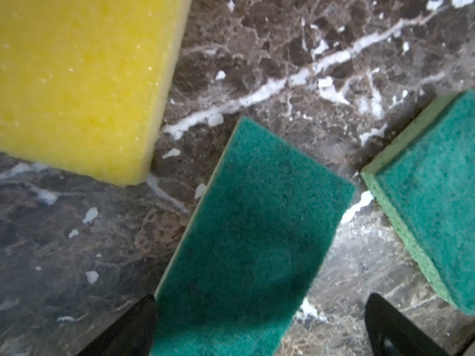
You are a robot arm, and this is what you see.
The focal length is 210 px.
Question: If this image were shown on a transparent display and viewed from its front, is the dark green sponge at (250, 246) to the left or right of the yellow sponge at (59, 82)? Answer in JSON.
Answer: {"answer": "right"}

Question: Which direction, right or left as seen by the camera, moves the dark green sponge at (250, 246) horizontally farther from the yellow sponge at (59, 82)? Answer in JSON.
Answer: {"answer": "right"}

